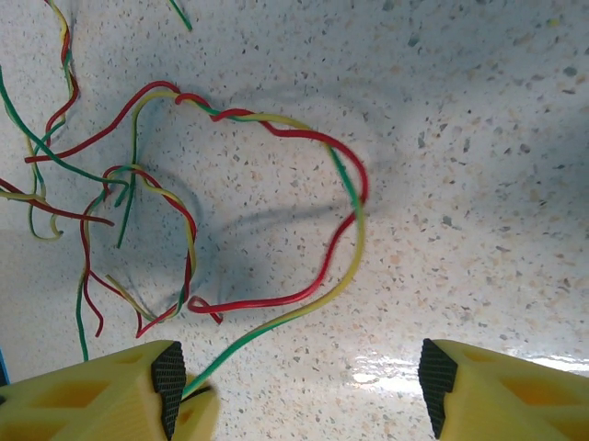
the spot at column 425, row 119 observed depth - 5.3 inches
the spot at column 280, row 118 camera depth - 6.7 inches
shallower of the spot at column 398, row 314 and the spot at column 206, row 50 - The spot at column 398, row 314
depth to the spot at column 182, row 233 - 9.2 inches
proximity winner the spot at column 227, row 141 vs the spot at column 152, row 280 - The spot at column 227, row 141
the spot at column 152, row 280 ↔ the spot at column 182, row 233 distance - 2.3 inches
